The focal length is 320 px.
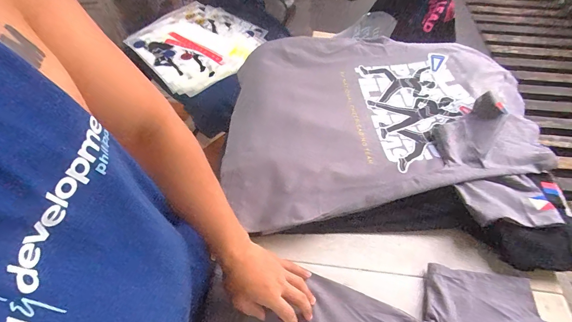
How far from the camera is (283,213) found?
0.579 metres

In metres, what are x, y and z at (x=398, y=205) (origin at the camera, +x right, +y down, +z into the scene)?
(0.215, 0.085, 0.606)

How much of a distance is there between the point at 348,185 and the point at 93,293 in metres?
0.470

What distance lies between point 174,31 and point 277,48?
67.8cm

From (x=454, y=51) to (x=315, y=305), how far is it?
76.4cm

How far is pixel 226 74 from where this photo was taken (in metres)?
1.158

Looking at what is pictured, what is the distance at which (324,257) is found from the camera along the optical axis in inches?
22.68

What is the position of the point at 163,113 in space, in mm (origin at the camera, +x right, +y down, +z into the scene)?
(-136, -53, 349)

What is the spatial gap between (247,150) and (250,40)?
0.834 metres

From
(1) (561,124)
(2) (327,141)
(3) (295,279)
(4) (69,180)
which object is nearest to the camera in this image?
(4) (69,180)

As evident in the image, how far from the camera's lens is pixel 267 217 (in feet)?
1.898

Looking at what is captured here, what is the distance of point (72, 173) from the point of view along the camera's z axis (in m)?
0.216

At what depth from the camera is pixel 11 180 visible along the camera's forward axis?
18.0 cm

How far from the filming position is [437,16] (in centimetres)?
106.0

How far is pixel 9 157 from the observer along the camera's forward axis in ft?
0.583

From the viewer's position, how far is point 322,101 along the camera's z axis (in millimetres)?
775

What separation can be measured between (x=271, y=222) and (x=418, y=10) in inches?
48.81

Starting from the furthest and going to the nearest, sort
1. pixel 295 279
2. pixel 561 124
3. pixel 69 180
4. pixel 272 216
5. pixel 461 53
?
pixel 561 124, pixel 461 53, pixel 272 216, pixel 295 279, pixel 69 180

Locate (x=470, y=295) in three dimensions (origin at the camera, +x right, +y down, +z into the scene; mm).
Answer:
(313, 228, 538)

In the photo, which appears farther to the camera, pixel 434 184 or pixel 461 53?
pixel 461 53

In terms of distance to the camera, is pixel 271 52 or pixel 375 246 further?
pixel 271 52

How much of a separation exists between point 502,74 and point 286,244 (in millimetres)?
706

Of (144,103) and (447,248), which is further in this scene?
(447,248)
